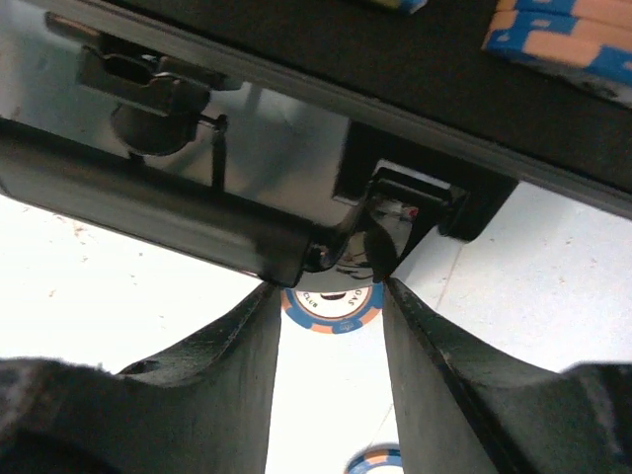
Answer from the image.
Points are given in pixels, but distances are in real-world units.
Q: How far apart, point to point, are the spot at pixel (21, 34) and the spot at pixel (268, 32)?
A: Approximately 98 millimeters.
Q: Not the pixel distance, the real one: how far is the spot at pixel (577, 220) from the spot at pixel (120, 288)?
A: approx 161 millimeters
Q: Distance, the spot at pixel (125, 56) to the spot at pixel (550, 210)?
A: Approximately 129 millimeters.
